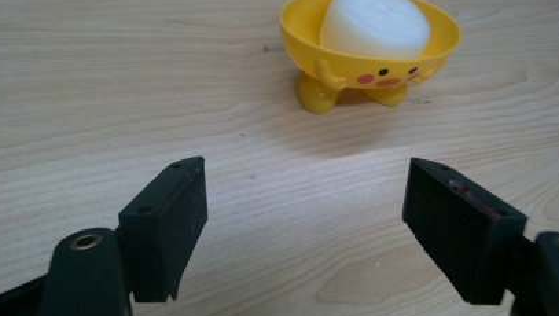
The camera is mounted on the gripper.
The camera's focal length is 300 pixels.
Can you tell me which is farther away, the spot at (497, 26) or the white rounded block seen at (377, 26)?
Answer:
the spot at (497, 26)
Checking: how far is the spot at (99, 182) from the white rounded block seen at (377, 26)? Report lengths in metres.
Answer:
0.178 m
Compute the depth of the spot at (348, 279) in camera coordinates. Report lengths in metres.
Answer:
0.157 m
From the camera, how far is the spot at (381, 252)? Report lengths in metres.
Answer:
0.169 m
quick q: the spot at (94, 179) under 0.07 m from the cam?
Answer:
nope
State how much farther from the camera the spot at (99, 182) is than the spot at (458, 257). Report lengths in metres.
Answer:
0.084 m
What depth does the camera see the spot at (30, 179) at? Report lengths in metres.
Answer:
0.153 m
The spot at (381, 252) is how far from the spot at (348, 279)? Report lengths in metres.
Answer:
0.027 m
